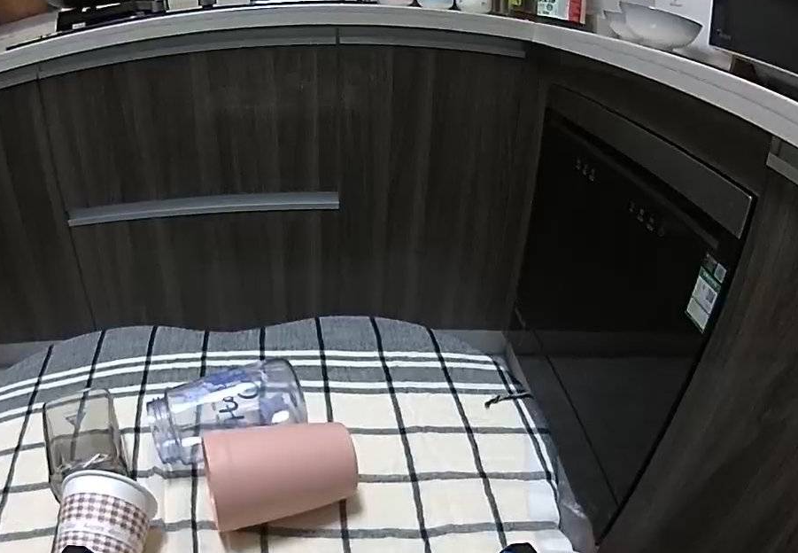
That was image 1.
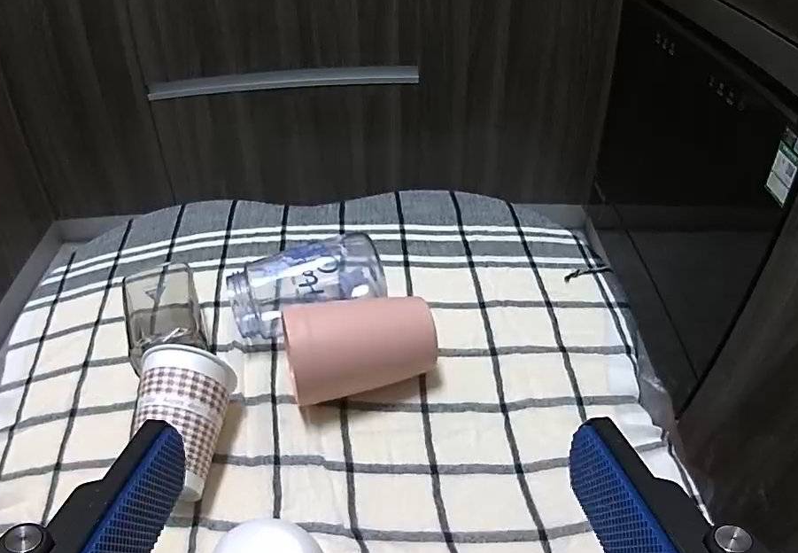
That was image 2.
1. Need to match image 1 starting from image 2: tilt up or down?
Up
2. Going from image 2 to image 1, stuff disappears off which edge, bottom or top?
Bottom
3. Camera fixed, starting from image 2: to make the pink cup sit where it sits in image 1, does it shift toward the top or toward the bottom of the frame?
Toward the bottom
